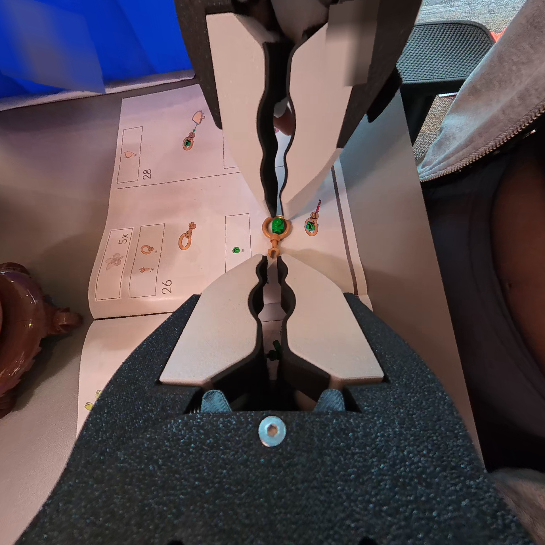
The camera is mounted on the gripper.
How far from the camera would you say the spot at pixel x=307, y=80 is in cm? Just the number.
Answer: 9.3
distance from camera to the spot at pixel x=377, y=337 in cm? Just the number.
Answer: 7.6
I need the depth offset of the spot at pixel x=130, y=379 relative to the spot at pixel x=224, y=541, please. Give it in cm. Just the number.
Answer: 2.8
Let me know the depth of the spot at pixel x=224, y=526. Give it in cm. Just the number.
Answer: 3.8
